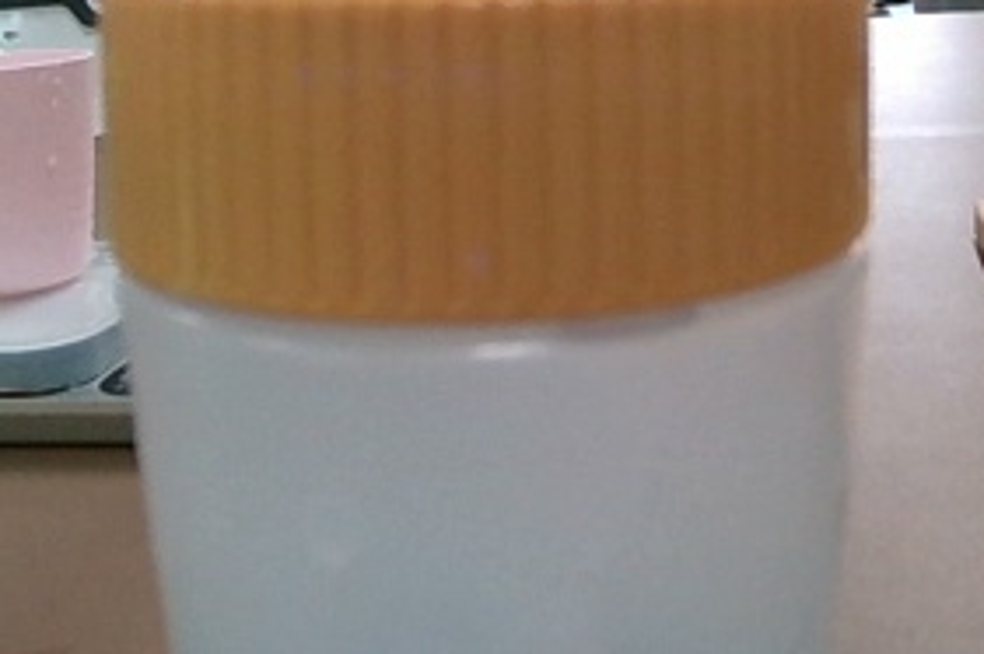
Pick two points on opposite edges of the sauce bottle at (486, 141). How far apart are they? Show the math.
True size ≈ 4.7 cm
Edges: (110, 141), (866, 141)
Apparent size = 866 - 110 = 756 px
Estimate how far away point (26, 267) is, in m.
0.487
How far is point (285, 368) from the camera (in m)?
0.078
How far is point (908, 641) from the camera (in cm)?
29.8
